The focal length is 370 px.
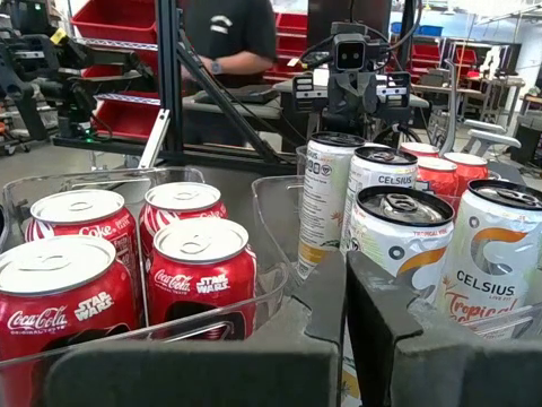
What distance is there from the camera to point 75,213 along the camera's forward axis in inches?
9.48

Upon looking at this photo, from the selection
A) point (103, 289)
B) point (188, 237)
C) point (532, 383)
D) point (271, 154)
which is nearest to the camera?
point (532, 383)

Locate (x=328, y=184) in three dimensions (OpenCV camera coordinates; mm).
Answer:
(47, -15, 298)

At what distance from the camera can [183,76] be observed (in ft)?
2.879

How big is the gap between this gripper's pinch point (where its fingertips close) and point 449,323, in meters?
0.048

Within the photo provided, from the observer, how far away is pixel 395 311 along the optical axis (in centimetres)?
6.6

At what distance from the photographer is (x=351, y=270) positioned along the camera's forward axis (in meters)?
0.088

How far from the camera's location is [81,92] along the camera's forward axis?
71.5 centimetres

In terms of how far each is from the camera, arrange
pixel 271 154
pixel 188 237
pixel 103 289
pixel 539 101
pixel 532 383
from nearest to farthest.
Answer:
pixel 532 383 < pixel 103 289 < pixel 188 237 < pixel 271 154 < pixel 539 101

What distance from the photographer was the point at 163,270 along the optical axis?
21.1 centimetres

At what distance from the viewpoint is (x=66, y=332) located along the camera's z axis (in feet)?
0.593

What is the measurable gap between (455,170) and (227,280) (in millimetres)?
327

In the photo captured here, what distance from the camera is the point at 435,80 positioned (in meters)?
3.468

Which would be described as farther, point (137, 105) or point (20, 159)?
point (20, 159)

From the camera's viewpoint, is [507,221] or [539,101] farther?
[539,101]

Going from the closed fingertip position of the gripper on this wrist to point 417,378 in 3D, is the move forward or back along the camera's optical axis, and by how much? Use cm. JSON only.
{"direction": "back", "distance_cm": 5.7}

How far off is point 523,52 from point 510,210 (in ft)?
15.977

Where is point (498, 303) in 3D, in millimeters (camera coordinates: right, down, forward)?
(161, 71, 243)

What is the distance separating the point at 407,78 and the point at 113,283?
1.696ft

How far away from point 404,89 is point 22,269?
0.529 meters

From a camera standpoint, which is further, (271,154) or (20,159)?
(20,159)

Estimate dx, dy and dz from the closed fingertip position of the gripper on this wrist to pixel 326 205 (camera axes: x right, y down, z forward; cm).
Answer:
(2.6, -1.8, 19.7)

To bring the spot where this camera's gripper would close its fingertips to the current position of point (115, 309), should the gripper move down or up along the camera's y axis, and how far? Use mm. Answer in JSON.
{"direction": "down", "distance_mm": 36}

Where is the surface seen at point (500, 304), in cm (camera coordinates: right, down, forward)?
(16.3, 7.2, 24.3)

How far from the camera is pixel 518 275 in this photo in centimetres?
23.3

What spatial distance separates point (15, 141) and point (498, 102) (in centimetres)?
516.6

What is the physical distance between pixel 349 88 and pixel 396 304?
1.598 feet
